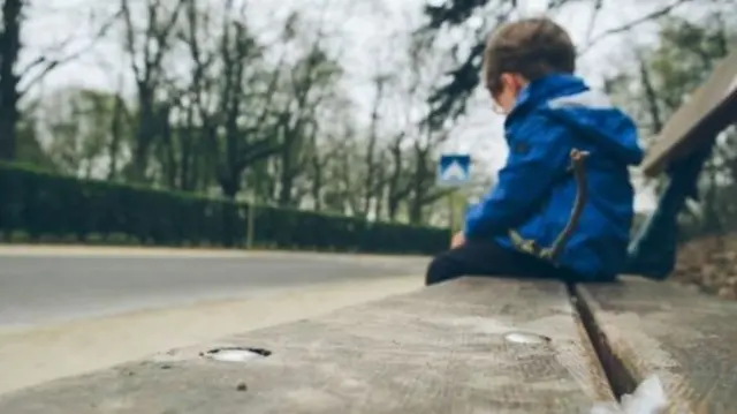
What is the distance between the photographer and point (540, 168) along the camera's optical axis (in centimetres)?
302

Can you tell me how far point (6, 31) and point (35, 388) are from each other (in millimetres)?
29036

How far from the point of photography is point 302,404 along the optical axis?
0.94 meters

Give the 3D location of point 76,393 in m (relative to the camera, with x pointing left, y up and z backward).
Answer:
(0.26, -0.17, -0.93)

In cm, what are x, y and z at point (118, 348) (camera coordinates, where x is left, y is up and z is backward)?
(143, -81, -595)

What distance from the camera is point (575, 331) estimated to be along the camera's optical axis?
5.47 ft

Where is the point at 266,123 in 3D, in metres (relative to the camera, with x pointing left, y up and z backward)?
(4.35, 3.54, -44.38)

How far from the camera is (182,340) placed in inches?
252

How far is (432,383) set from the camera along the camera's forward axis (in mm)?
1064

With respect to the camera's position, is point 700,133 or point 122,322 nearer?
point 700,133

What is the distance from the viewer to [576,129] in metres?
3.02

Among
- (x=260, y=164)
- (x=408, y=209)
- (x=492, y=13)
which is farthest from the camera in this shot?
(x=408, y=209)

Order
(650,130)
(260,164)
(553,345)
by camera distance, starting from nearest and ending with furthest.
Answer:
(553,345), (650,130), (260,164)

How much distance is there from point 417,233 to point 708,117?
4670cm

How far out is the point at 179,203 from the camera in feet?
97.2

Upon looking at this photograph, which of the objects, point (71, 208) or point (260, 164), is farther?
point (260, 164)

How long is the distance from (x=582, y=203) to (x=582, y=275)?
10.1 inches

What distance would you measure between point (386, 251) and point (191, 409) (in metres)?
45.9

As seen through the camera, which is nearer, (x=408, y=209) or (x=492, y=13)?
(x=492, y=13)

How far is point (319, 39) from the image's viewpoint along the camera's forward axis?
41281 millimetres

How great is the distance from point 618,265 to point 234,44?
120ft

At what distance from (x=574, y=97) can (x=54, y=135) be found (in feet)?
145

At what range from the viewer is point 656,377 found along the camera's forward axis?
1.13 meters
